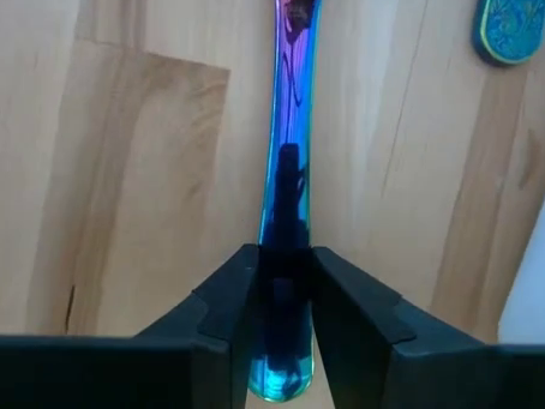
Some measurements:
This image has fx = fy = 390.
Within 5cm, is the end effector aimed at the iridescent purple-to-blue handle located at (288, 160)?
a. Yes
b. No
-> a.
